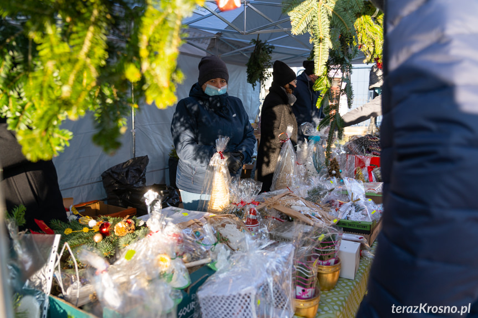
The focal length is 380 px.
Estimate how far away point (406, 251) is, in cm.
92.7
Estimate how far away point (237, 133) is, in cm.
262.2
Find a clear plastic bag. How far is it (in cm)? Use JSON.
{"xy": [216, 181], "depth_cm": 204.7}
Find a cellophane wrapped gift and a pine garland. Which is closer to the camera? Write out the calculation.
Cellophane wrapped gift: pixel (292, 207), depth ≈ 186.1 cm
Pine garland: pixel (105, 243), depth ≈ 142.3 cm
Compare the depths: 142.3 < 186.1
Answer: pine garland
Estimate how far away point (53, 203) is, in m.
1.932
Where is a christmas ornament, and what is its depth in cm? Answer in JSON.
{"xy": [219, 192], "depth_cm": 203.7}
